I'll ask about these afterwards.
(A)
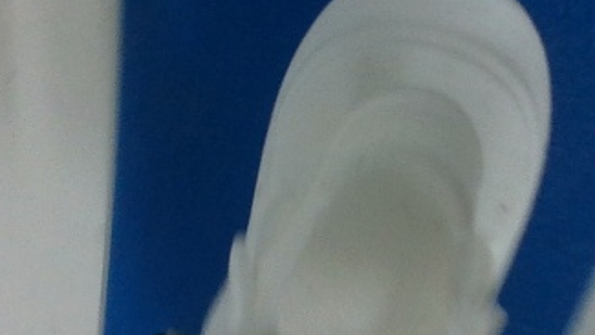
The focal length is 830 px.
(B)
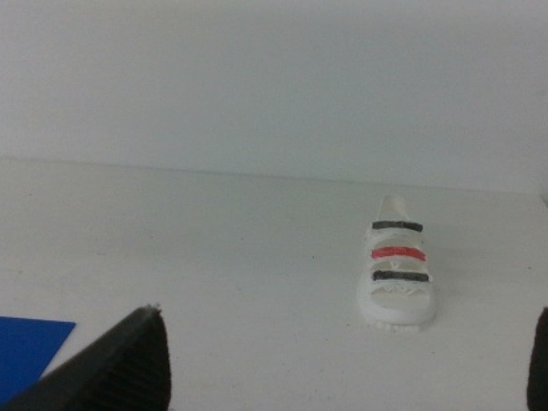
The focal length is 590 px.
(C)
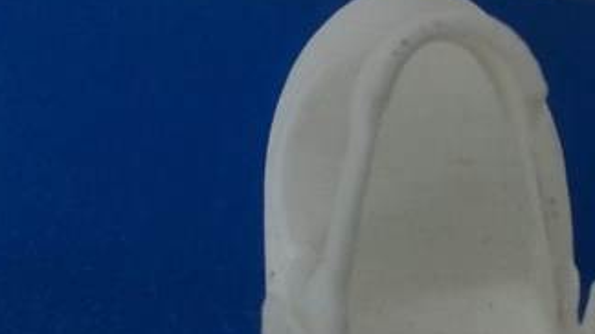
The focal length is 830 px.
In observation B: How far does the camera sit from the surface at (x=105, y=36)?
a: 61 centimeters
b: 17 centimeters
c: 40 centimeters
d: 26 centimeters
a: 61 centimeters
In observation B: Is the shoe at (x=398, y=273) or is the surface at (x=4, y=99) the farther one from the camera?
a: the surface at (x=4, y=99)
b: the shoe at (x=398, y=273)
a: the surface at (x=4, y=99)
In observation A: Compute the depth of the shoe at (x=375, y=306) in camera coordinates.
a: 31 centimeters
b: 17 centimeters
b: 17 centimeters
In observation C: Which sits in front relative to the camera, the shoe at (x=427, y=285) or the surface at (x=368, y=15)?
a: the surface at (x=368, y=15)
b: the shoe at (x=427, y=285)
b: the shoe at (x=427, y=285)
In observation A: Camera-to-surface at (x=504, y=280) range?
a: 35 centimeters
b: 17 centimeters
b: 17 centimeters
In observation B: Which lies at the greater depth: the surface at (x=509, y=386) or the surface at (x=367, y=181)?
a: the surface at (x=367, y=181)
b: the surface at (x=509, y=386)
a: the surface at (x=367, y=181)
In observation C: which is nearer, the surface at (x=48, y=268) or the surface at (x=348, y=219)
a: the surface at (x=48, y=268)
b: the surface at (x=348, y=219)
b: the surface at (x=348, y=219)
